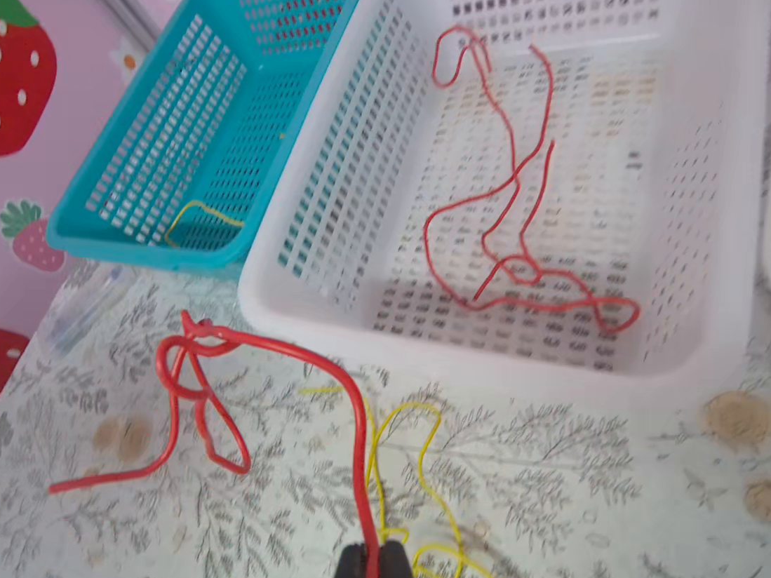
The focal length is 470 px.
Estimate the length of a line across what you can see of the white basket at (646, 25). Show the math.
Real size: about 26.4 cm
Opposite edges: (304, 125), (761, 153)
Apparent size = sqrt((761 - 304)^2 + (153 - 125)^2) = 458 px
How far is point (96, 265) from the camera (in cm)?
57.4
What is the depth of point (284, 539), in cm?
33.1
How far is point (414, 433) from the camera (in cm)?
32.5
